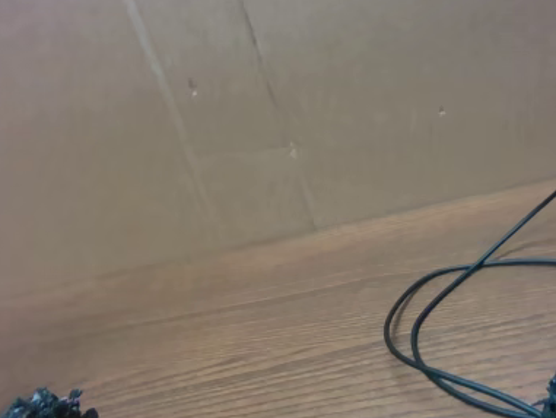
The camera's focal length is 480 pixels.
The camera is 25.5 cm above the tabletop.
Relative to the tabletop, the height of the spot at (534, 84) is 11.7 cm.
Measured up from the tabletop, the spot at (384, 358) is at 0.0 cm.
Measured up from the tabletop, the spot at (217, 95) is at 20.9 cm.
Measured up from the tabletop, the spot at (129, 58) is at 28.5 cm.
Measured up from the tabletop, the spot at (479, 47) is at 17.2 cm.
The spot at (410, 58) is 18.2 cm above the tabletop.
